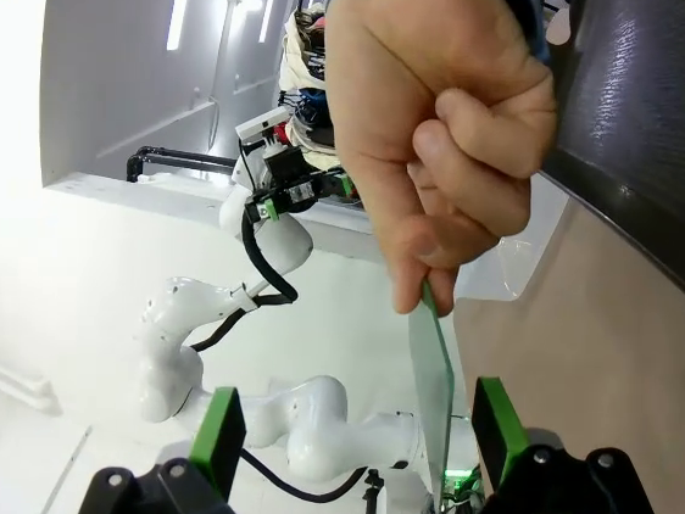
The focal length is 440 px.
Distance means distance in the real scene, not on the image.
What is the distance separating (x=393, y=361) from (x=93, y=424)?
227.5 cm

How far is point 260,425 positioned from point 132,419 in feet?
7.444

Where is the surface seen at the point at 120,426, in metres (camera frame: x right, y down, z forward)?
(-1.560, 1.177, 2.638)

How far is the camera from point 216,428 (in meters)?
0.116

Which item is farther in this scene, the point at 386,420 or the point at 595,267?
the point at 386,420

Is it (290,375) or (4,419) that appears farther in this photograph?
(4,419)

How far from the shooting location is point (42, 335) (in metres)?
2.287

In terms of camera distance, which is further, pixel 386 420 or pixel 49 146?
pixel 49 146

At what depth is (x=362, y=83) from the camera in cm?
16.0

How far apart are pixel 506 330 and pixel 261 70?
18.295 feet

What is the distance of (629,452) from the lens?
0.262 m

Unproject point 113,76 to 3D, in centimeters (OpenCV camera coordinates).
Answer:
(-132.8, -105.5, 216.5)

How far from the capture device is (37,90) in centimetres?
156.5

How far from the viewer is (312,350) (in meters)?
2.059

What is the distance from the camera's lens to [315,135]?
1.718 metres

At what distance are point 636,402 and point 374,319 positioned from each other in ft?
5.517

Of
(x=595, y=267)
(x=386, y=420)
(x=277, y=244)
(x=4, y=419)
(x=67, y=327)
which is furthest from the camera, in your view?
(x=4, y=419)

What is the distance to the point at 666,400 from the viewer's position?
24.2cm

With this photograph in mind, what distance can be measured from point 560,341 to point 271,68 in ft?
20.464

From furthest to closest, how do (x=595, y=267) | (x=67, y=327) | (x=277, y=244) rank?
(x=67, y=327) > (x=277, y=244) > (x=595, y=267)

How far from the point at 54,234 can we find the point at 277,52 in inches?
195.57

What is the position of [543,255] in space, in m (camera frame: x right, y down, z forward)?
(0.248, -0.003, 0.506)

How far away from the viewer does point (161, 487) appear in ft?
0.291
